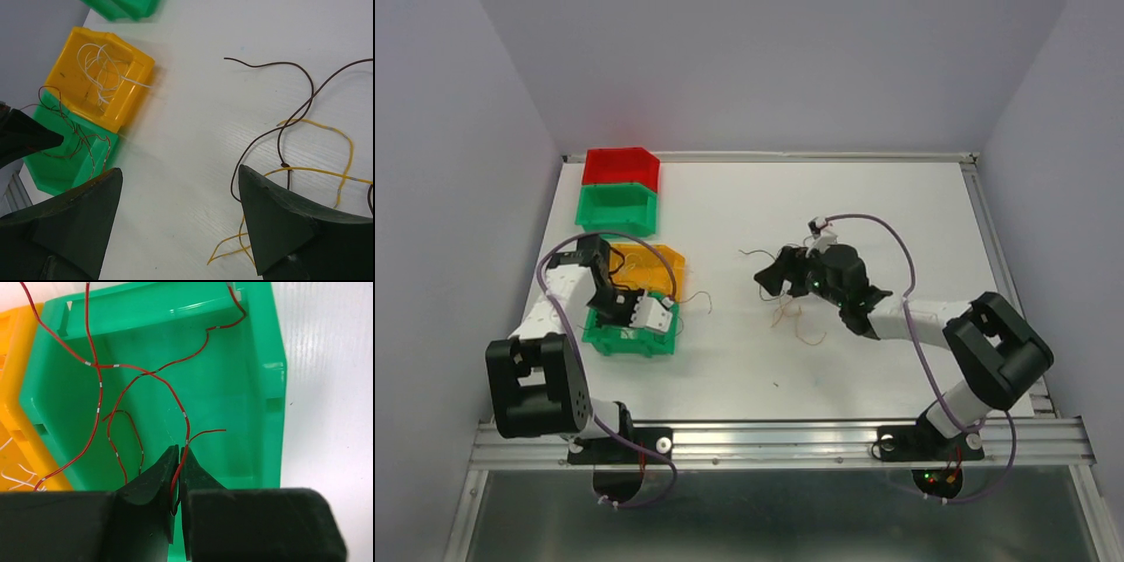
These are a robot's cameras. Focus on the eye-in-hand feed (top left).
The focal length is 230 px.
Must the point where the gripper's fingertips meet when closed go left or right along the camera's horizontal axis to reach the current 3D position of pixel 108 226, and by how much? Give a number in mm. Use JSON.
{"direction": "left", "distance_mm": 37}

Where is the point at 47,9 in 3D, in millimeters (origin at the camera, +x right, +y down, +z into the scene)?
(-322, -303, 522)

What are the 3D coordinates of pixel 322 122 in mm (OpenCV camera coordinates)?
(117, -17, 198)

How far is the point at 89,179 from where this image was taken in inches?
13.19

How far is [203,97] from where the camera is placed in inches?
11.24

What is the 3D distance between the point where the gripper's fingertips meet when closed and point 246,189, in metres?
0.04

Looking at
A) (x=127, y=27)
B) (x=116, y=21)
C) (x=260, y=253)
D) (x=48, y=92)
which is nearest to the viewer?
(x=260, y=253)

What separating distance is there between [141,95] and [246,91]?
17.7cm

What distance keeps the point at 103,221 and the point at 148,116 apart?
0.24m

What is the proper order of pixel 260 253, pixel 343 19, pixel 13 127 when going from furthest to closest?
pixel 13 127, pixel 343 19, pixel 260 253

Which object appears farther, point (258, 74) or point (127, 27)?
point (127, 27)

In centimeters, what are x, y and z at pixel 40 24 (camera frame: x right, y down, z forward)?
(-33.9, -26.9, 52.5)

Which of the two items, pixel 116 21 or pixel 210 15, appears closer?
pixel 210 15

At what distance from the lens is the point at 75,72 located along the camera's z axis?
0.41m

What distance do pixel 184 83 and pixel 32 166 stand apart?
0.27 meters

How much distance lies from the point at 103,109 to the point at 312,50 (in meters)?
0.33

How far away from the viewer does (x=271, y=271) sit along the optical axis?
3.58 inches

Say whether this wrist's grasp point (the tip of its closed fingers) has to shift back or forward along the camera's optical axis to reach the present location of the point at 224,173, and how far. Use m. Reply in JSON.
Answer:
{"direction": "forward", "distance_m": 0.095}

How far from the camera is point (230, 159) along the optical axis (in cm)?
24.3

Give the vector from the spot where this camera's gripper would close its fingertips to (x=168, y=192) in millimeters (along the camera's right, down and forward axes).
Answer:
(-18, 44, 134)

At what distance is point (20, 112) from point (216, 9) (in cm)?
31.5

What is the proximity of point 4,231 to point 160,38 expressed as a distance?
364 mm

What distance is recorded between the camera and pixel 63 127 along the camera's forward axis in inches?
17.25

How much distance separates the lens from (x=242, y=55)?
265mm

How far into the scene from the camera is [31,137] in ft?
1.06

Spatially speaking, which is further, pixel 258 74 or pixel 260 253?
pixel 258 74

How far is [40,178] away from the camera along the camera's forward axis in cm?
33.3
